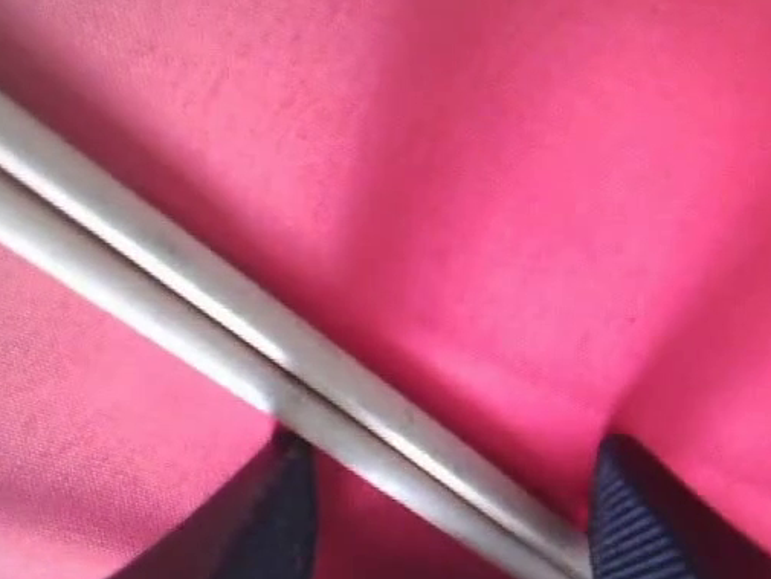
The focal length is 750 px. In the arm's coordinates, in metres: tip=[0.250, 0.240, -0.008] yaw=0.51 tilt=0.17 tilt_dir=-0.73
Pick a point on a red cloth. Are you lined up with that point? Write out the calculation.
Red cloth: at (606, 174)
Spot straight below the gripper: (460, 492)
Gap right in the picture ≈ 0.018 m
Gap up in the picture ≈ 0.052 m
Picture right, in the arm's axes = (cos(yaw), sin(yaw)) = (cos(0.51), sin(0.51)) = (0.873, 0.488)
Picture up, in the arm's axes = (-sin(yaw), cos(yaw)) = (-0.488, 0.873)
Move = gap right × picture right + gap up × picture up = 0.018 × (0.873, 0.488) + 0.052 × (-0.488, 0.873) = (-0.010, 0.054) m
New position = tip + move = (0.250, 0.240) + (-0.010, 0.054) = (0.240, 0.294) m
Distance to move = √((-0.010)² + 0.054²) = 0.055 m
Lined up (within 0.02 m)? 0.055 ≥ 0.02, so no
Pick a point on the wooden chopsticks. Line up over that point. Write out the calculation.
Wooden chopsticks: at (196, 313)
Spot straight below the gripper: (460, 492)
Gap right in the picture ≈ -0.036 m
Gap up in the picture ≈ 0.035 m
Picture right, in the arm's axes = (cos(yaw), sin(yaw)) = (cos(0.51), sin(0.51)) = (0.873, 0.488)
Picture up, in the arm's axes = (-sin(yaw), cos(yaw)) = (-0.488, 0.873)
Move = gap right × picture right + gap up × picture up = -0.036 × (0.873, 0.488) + 0.035 × (-0.488, 0.873) = (-0.049, 0.013) m
New position = tip + move = (0.250, 0.240) + (-0.049, 0.013) = (0.201, 0.253) m
Distance to move = √((-0.049)² + 0.013²) = 0.051 m
Lined up already (within 0.02 m)? 0.051 ≥ 0.02, so no
